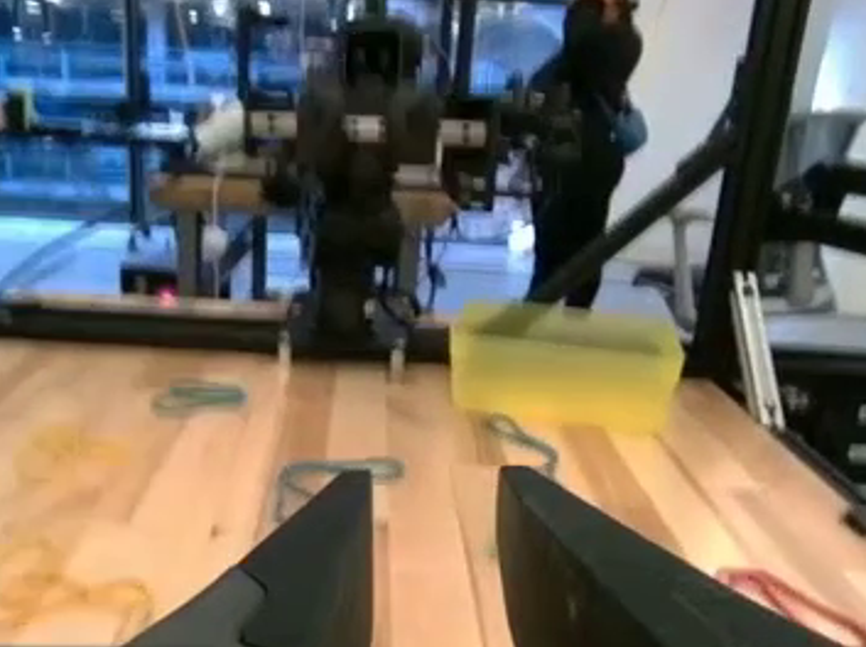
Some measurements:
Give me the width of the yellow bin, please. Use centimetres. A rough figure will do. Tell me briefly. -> About 18 cm, judging by the image.
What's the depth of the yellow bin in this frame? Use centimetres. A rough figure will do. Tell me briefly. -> About 64 cm from the camera.
